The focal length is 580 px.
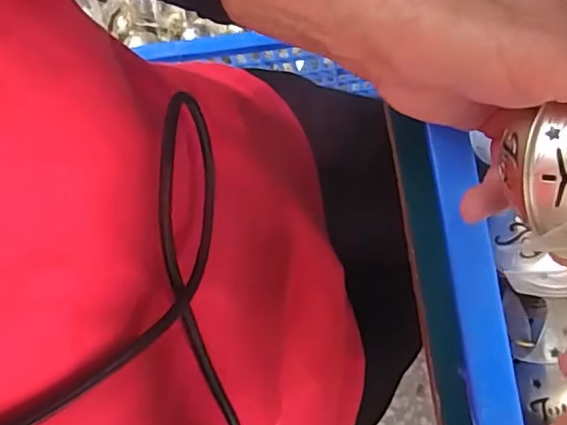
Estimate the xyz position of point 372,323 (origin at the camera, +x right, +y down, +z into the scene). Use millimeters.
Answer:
(71, 85, 466)

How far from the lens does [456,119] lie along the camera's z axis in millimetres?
211

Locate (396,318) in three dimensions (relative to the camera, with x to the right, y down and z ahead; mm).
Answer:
(90, 81, 463)

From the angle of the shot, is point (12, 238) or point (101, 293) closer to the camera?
point (12, 238)

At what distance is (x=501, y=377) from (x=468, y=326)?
0.071 ft

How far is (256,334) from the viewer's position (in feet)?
1.048

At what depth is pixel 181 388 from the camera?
0.813ft

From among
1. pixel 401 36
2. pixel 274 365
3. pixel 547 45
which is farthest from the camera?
pixel 274 365

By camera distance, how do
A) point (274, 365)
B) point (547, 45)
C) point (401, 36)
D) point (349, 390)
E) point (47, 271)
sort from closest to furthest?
1. point (547, 45)
2. point (401, 36)
3. point (47, 271)
4. point (274, 365)
5. point (349, 390)

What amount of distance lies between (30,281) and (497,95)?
0.500 ft

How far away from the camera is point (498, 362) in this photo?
226mm

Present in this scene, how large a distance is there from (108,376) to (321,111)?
0.321 metres

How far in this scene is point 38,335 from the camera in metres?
0.192

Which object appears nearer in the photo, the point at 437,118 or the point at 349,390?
the point at 437,118

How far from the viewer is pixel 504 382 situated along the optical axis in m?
0.224

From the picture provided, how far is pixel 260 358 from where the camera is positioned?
32.2cm

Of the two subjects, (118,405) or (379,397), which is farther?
(379,397)

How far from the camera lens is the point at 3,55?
193mm

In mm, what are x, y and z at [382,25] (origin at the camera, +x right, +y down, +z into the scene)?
(32, -59, 177)

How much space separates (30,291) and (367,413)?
322 millimetres

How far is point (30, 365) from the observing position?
189 mm

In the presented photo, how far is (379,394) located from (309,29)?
326 mm

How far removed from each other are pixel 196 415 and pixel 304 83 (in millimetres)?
297
